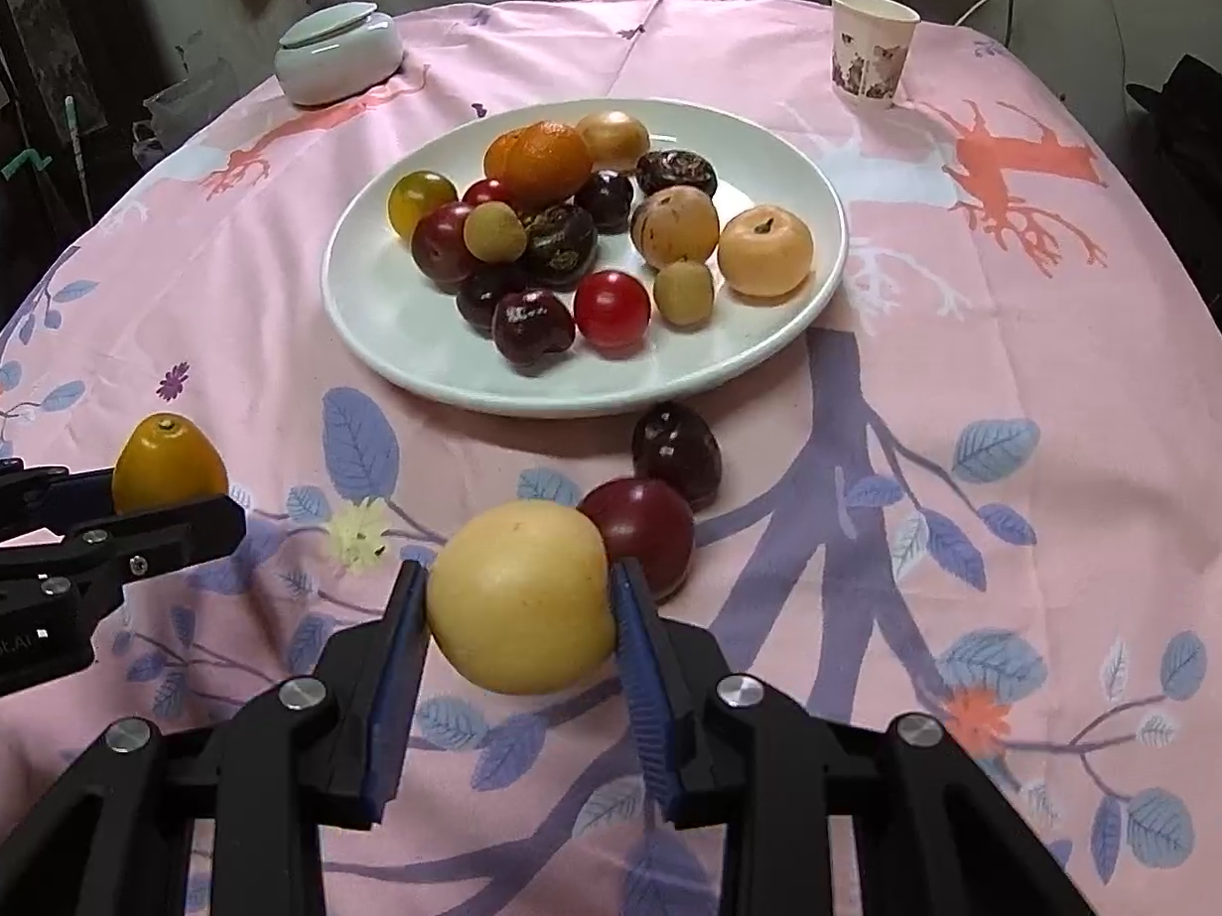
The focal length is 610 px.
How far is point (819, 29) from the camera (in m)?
0.47
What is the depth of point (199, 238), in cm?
40.5
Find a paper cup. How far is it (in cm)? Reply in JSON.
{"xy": [877, 28], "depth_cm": 31.3}
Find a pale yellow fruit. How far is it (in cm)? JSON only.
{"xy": [518, 588], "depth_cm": 10.7}
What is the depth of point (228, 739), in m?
0.06
